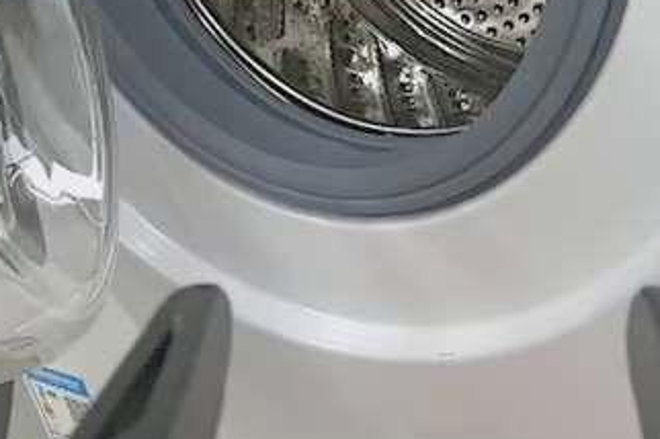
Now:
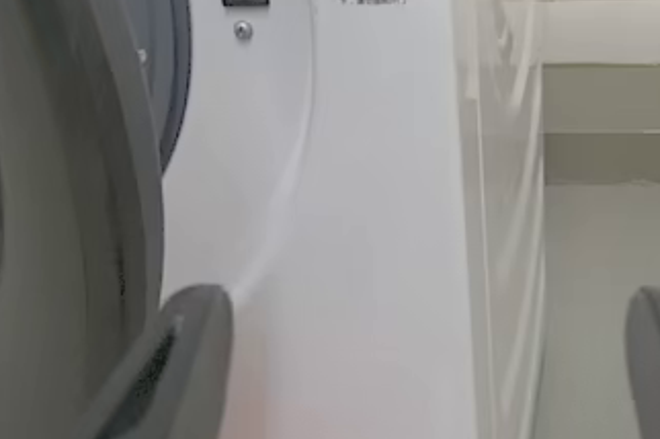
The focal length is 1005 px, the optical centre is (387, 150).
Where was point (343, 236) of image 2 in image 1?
out of view
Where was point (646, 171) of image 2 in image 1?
out of view
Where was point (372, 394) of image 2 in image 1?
out of view
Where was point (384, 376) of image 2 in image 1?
out of view
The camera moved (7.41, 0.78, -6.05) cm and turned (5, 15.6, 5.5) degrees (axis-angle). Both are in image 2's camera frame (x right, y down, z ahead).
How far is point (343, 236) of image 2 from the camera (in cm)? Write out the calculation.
In image 1: out of view, so can't triangulate
Depth by eye ≈ 47.5 cm
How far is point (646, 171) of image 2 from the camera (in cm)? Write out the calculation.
In image 1: out of view, so can't triangulate
Depth by eye ≈ 124.8 cm
